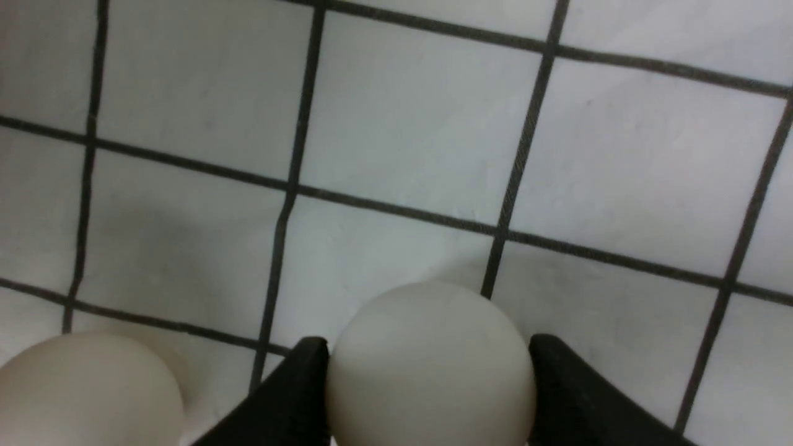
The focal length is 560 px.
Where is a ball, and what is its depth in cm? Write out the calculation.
Position in the image: (430, 383)
Edge pixels: (329, 364), (531, 364)
Span in the image = 531 - 329 = 202 px
True span ~ 3.7 cm
Depth = focal length * true span / span in the image = 560 * 3.7 / 202 = 10.3 cm
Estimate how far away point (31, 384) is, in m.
0.105
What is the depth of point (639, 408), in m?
0.084
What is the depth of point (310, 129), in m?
0.120
